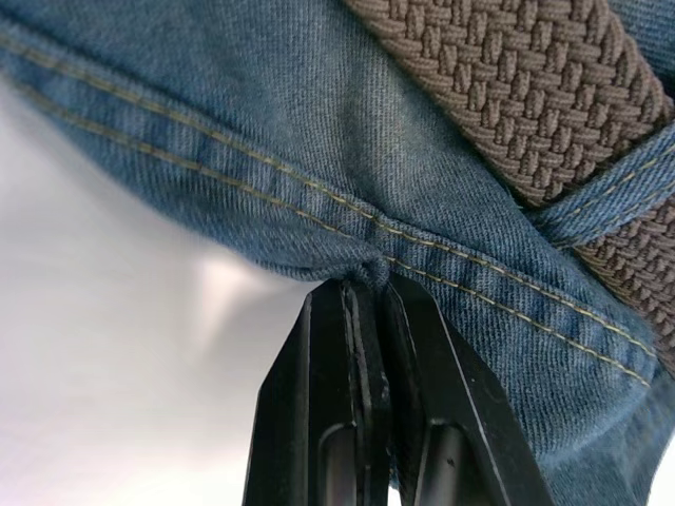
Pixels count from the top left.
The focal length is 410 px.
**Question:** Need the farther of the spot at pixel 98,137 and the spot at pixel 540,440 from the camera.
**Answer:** The spot at pixel 540,440

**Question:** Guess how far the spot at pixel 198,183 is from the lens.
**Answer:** ~7.7cm

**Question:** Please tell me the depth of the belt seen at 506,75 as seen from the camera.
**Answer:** ~8.1cm

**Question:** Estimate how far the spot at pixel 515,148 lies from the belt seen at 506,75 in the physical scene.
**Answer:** ~1.5cm

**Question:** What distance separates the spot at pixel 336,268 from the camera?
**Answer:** ~8.5cm

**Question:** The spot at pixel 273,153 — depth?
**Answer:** ~8.2cm

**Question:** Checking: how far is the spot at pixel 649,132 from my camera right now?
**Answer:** ~8.2cm

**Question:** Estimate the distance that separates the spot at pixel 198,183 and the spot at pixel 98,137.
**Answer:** ~1.8cm

